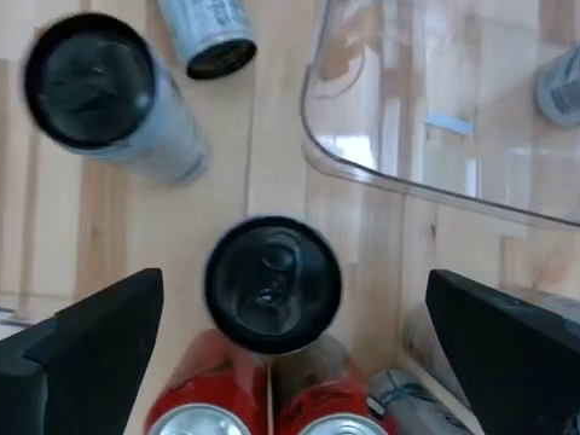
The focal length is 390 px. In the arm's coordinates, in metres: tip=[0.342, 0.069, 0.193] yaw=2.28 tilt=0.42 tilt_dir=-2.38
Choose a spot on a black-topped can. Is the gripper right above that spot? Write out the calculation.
Black-topped can: pixel (271, 284)
Spot straight below the gripper: (287, 275)
Gap right in the picture: about -0.007 m
Gap up in the picture: about -0.003 m
Picture right, in the arm's axes = (cos(yaw), sin(yaw)) = (cos(2.28), sin(2.28)) = (-0.651, 0.759)
Picture up, in the arm's axes = (-sin(yaw), cos(yaw)) = (-0.759, -0.651)
Move = gap right * picture right + gap up * picture up = -0.007 * (-0.651, 0.759) + (-0.003) * (-0.759, -0.651) = (0.007, -0.003) m
New position = tip + move = (0.342, 0.069) + (0.007, -0.003) = (0.349, 0.066) m
Length of the move = sqrt(0.007^2 + (-0.003)^2) = 0.008 m
Lined up (within 0.02 m)? 0.008 < 0.02, so yes
